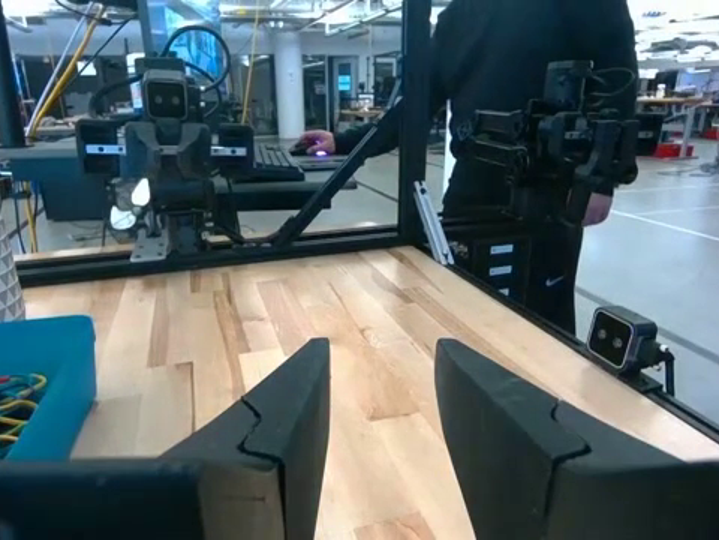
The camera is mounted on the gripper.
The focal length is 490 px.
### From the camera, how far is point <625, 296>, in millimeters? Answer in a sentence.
Seen from the camera, point <625, 296> lies at a depth of 2210 mm.

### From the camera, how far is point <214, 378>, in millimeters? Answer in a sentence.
Seen from the camera, point <214, 378> lies at a depth of 347 mm.

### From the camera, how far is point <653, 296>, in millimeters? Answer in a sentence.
Seen from the camera, point <653, 296> lies at a depth of 2218 mm.

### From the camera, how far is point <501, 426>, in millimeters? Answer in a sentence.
Seen from the camera, point <501, 426> lies at a depth of 73 mm.

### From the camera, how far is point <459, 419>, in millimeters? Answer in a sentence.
Seen from the camera, point <459, 419> lies at a depth of 89 mm.

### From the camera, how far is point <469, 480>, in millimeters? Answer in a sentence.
Seen from the camera, point <469, 480> lies at a depth of 84 mm.

